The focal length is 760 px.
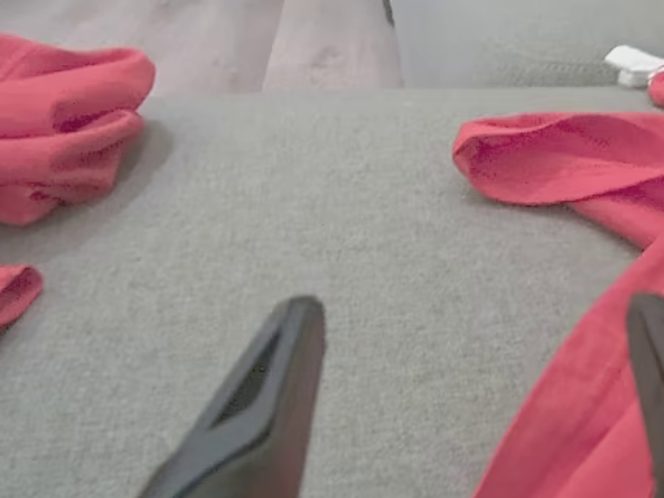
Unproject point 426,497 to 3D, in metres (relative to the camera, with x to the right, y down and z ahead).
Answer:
(0.024, 0.062, 0.189)

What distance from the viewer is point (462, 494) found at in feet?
0.618

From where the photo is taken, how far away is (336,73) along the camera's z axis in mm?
1541

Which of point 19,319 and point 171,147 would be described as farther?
point 171,147

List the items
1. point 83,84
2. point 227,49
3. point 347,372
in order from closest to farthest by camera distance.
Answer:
point 347,372 < point 83,84 < point 227,49

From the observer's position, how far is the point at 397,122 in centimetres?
38.4

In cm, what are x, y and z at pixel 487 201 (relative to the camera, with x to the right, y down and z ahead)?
(6.2, -1.9, 30.1)

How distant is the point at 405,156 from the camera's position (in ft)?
1.126

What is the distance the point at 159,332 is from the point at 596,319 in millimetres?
133

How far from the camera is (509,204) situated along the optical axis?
29.8 centimetres

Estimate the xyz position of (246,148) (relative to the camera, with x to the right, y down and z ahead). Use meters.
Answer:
(-0.038, -0.046, 0.363)

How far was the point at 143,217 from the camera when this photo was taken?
311 mm

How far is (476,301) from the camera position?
0.817 ft

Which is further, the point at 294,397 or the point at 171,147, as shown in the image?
the point at 171,147

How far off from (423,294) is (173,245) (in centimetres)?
9.6

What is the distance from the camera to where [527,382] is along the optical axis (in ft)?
0.711

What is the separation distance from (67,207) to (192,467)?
0.259m

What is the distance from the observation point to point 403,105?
0.406m

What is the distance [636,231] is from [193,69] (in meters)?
1.415

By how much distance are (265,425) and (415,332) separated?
15.9 centimetres

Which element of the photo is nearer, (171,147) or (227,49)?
(171,147)

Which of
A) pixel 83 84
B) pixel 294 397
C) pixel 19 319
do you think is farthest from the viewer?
pixel 83 84

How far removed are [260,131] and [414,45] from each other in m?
0.691
